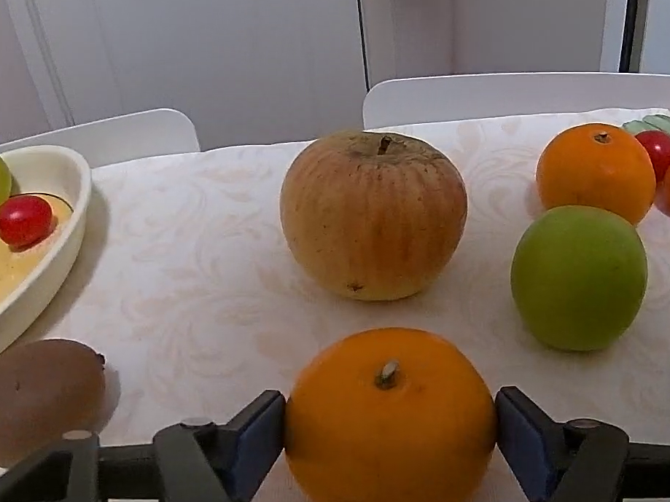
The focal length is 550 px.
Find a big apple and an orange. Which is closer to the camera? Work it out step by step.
Big apple: pixel (372, 214), depth ≈ 18.7 cm
Orange: pixel (391, 425), depth ≈ 12.7 cm
Compare the depths: 12.7 < 18.7
Answer: orange
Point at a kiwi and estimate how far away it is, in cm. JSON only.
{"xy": [33, 399], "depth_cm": 16.2}
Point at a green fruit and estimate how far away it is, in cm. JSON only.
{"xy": [578, 277], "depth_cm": 18.2}
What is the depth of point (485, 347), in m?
0.209
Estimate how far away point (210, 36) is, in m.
1.094
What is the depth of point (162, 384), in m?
0.203
